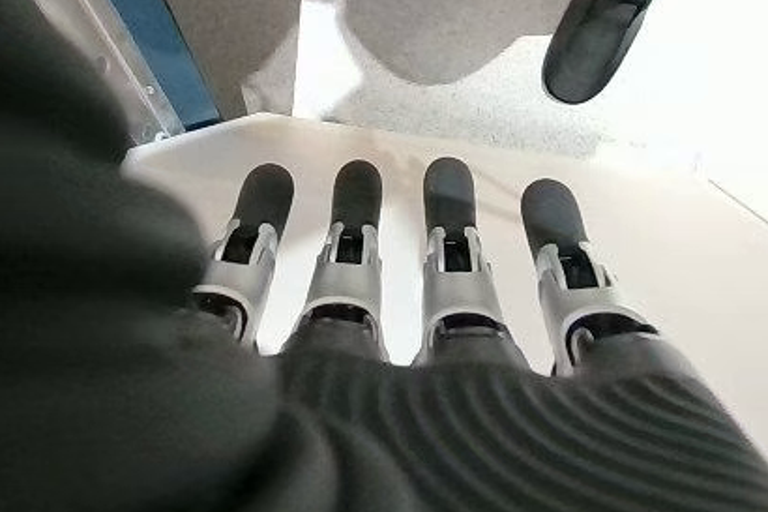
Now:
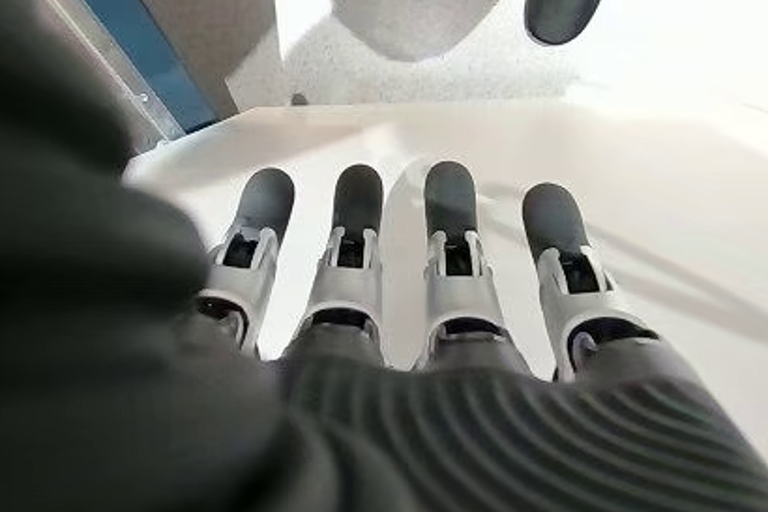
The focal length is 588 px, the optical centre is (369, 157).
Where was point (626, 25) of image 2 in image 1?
[640, 95]
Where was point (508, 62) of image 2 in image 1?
[518, 110]
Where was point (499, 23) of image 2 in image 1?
[516, 69]
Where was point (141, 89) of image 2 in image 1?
[148, 81]
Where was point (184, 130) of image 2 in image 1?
[187, 126]
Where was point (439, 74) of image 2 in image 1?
[448, 109]
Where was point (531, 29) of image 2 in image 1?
[546, 83]
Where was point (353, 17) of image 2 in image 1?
[373, 40]
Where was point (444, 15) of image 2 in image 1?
[463, 54]
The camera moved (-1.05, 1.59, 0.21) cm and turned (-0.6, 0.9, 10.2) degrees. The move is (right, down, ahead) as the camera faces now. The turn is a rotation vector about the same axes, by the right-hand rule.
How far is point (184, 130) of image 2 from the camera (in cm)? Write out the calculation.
Match in image 1: (187, 126)
Lens distortion: small
Corrected for the turn = (187, 126) rotated by (0.6, -0.9, -10.2) degrees = (174, 153)
Parallax in y = 153 - 130 = 23 px
Pixels from centre = 153 - 157 = -4 px
Depth = (focal length · move down - pixels from centre · move ahead) / parallax = (588 · 1.59 - (-4) · 0.21) / 23 = (934.92 - (-0.84)) / 23 = 935.76 / 23 = 40.7 cm
